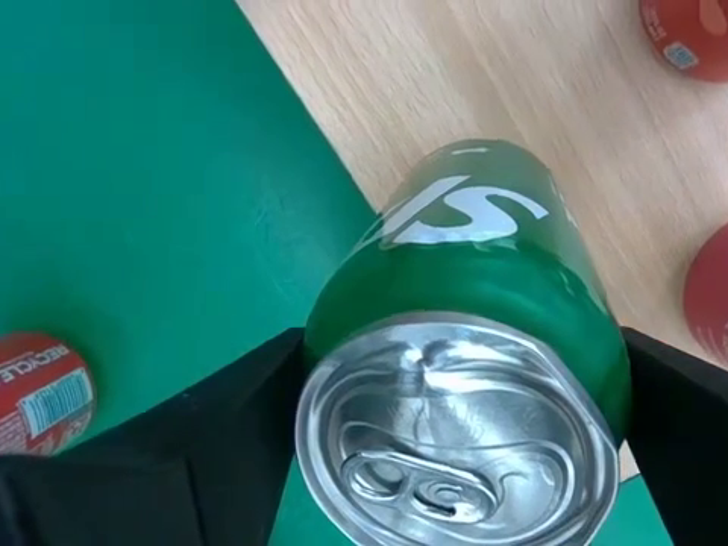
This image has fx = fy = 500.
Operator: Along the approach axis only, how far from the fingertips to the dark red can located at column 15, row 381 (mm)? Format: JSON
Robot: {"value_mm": 84}
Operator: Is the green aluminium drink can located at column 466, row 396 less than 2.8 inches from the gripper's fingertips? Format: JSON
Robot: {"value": true}
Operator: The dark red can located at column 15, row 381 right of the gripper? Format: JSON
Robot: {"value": false}
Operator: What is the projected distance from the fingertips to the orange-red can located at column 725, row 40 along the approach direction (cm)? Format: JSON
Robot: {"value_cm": 6.7}
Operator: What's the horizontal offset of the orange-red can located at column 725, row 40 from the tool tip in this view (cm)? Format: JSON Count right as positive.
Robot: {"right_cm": 8.1}
